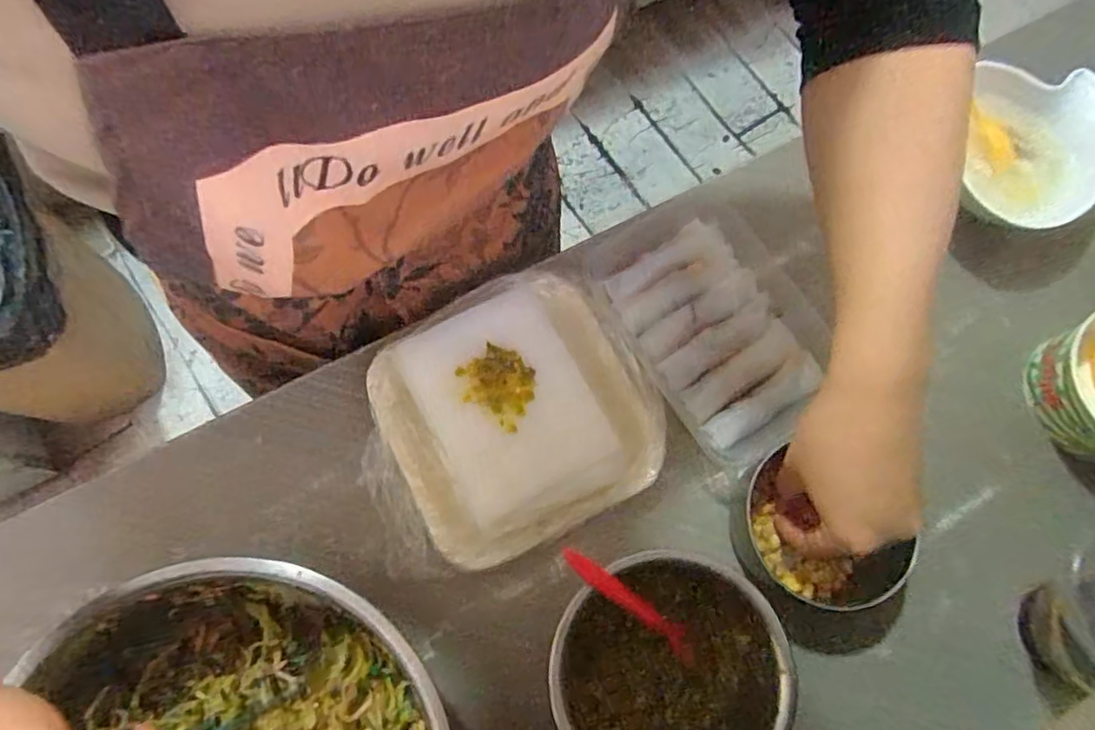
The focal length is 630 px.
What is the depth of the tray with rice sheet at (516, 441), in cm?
38.5
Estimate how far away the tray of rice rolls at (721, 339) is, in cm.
41.7
